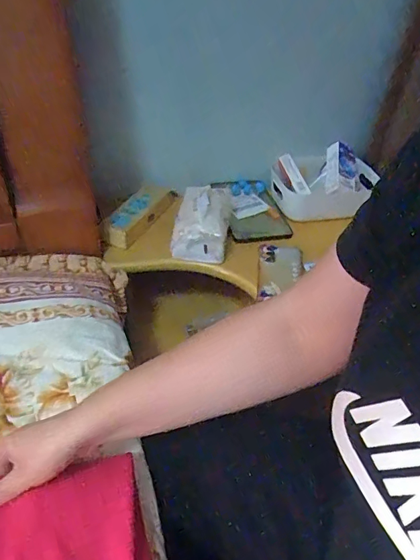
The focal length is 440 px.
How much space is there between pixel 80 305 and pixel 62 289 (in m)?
0.047

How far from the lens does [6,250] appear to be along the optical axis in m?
0.745

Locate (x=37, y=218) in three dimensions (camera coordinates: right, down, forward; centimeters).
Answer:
(-27.6, -9.8, 70.0)

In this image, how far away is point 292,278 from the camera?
2.432 feet

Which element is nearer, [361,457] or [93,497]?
[361,457]

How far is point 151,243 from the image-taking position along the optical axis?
0.833 metres

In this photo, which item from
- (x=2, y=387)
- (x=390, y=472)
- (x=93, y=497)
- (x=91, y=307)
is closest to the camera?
(x=390, y=472)

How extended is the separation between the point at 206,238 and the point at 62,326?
27.9cm

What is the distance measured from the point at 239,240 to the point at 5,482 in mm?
552

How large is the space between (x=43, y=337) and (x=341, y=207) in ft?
2.014

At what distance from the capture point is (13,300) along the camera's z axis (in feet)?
1.948

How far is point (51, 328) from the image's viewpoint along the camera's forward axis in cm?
56.8

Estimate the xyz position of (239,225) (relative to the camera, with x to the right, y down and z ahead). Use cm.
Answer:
(5.6, -10.3, 83.6)

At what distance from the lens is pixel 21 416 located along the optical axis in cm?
49.0

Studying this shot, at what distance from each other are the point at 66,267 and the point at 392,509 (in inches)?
22.72

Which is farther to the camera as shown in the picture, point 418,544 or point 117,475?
point 117,475

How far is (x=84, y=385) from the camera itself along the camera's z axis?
51.8 cm

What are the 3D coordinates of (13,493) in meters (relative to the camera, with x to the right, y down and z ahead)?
(-0.172, 0.186, 0.381)

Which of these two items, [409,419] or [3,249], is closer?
[409,419]

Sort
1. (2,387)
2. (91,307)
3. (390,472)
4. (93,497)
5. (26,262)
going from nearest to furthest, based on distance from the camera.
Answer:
1. (390,472)
2. (93,497)
3. (2,387)
4. (91,307)
5. (26,262)

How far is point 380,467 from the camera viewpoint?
9.48 inches

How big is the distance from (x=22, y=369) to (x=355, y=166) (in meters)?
0.723

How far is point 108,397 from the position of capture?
15.23 inches
